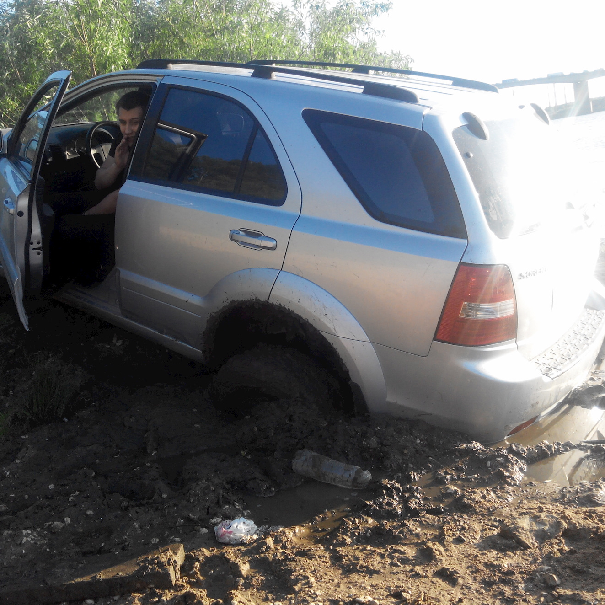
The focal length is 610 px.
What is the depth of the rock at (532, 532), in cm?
233.0
